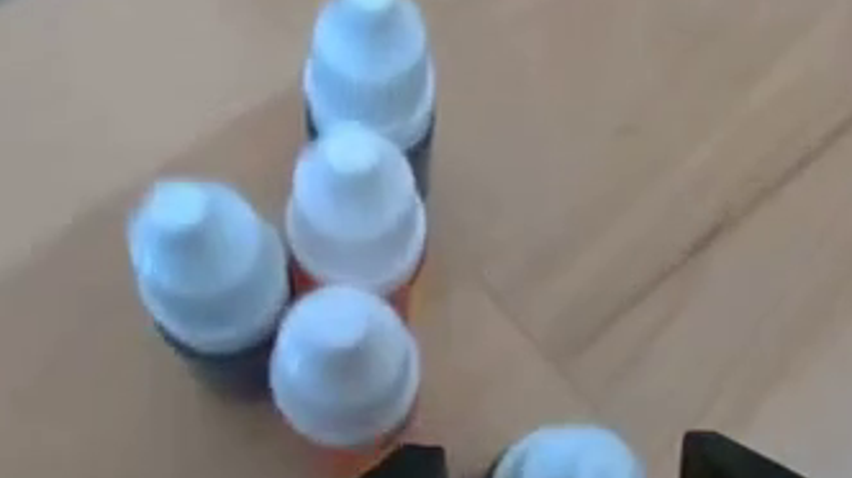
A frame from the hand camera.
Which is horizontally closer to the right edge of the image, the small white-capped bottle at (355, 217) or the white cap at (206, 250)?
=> the small white-capped bottle
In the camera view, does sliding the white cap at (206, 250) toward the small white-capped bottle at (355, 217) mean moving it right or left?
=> right
